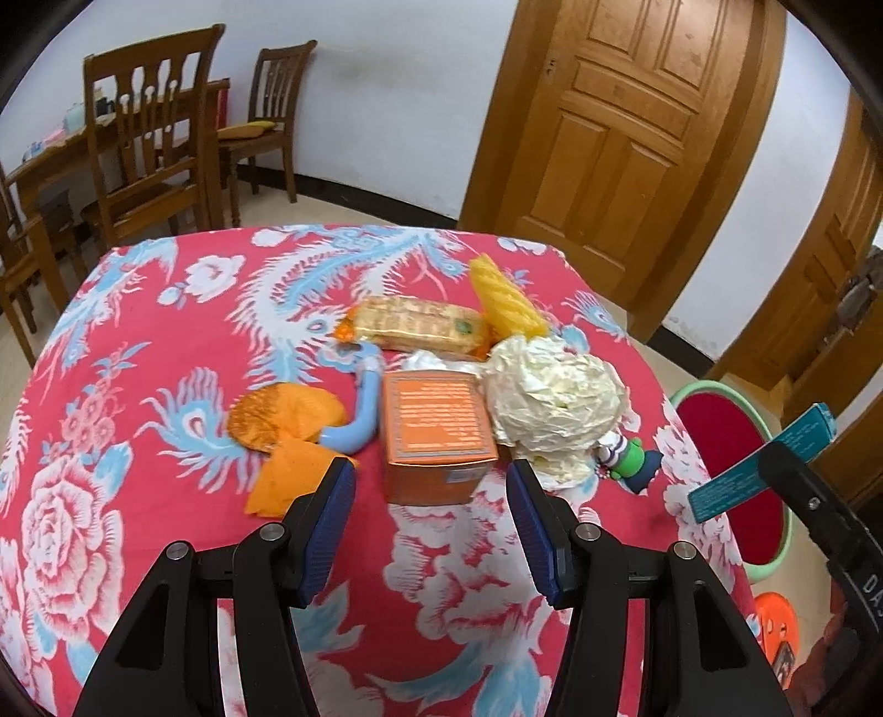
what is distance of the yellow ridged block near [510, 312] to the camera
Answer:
6.6 in
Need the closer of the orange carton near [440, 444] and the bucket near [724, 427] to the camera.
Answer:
The orange carton
